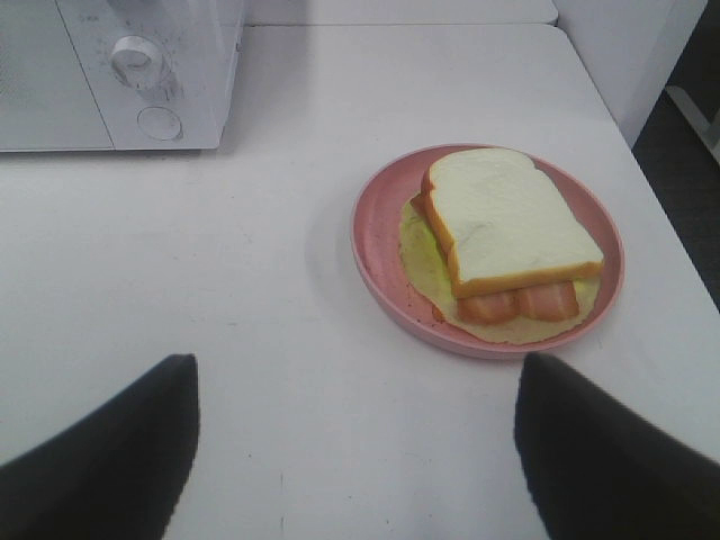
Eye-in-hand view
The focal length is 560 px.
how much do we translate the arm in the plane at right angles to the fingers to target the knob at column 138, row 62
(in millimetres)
157 mm left, then 52 mm up
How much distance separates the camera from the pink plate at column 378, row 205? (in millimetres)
~472 mm
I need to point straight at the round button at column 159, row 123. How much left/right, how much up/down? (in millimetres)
164 mm left, then 1 mm up
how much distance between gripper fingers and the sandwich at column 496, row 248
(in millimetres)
~296 mm
